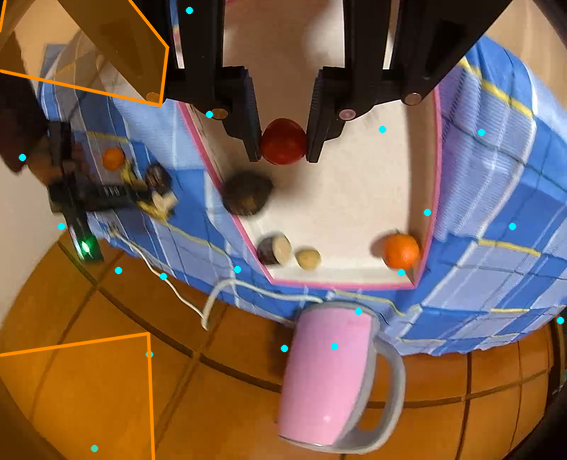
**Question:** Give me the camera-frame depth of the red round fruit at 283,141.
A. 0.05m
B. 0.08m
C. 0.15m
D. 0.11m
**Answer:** D.

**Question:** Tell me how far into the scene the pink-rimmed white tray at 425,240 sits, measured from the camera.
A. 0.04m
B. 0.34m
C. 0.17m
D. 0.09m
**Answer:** C.

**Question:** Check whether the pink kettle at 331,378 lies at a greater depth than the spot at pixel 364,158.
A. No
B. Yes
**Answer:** B.

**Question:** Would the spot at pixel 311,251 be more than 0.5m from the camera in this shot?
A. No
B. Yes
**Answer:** A.

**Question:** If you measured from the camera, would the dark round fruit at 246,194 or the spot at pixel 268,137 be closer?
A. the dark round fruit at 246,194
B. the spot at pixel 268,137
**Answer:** B.

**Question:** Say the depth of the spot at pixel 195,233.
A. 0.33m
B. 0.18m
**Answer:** A.

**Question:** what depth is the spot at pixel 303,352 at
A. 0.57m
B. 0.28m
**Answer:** B.

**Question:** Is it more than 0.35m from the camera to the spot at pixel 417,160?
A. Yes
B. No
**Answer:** B.

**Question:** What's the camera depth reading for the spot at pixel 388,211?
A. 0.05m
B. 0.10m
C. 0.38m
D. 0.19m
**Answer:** D.

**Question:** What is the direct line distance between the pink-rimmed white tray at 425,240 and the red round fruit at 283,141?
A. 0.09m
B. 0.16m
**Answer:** B.

